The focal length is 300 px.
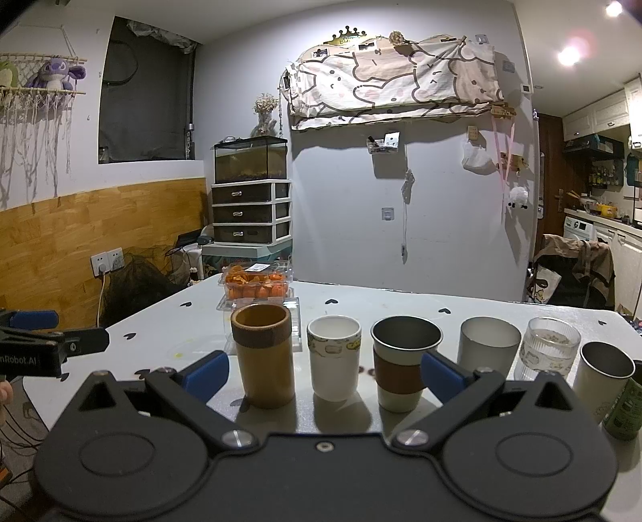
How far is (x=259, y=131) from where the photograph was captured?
50.00 inches

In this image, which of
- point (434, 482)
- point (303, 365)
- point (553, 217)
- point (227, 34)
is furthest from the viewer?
point (553, 217)

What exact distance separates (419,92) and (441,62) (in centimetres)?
19.3

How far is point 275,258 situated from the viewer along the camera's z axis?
1.336 metres

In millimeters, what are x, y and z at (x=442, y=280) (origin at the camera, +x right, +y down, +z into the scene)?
(517, 10, 1275)

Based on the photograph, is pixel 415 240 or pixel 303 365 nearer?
pixel 303 365

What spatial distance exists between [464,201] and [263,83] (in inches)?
45.06

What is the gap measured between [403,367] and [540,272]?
3.790ft

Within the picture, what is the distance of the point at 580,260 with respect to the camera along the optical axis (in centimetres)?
95.5

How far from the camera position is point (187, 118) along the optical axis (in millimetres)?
1434

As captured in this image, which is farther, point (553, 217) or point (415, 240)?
point (553, 217)

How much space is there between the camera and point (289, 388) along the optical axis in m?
0.362

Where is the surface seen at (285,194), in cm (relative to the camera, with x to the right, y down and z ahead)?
(-19.6, -38.8, 135.0)

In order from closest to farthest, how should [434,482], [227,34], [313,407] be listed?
[434,482] → [313,407] → [227,34]

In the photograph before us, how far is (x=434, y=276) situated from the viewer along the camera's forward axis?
50.61 inches

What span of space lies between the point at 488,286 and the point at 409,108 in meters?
0.845

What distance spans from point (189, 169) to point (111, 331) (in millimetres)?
1201

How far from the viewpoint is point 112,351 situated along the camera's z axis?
449mm

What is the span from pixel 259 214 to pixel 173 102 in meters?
0.920

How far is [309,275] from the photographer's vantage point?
1496 millimetres

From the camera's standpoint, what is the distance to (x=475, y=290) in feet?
4.036

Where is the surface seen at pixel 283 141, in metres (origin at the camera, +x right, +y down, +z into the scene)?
(-0.206, -0.639, 1.283)

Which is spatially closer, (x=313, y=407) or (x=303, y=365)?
(x=313, y=407)
